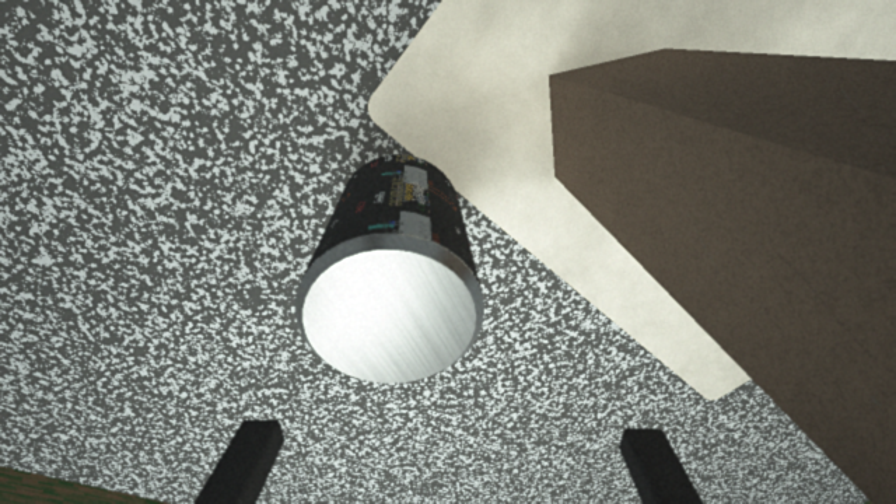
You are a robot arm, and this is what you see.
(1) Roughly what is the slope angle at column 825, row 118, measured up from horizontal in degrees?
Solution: About 90 degrees.
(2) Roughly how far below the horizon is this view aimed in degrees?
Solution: About 60 degrees.
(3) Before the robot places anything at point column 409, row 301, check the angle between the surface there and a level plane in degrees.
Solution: About 0 degrees.
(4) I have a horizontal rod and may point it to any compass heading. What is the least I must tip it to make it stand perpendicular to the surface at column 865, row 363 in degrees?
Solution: About 0 degrees.
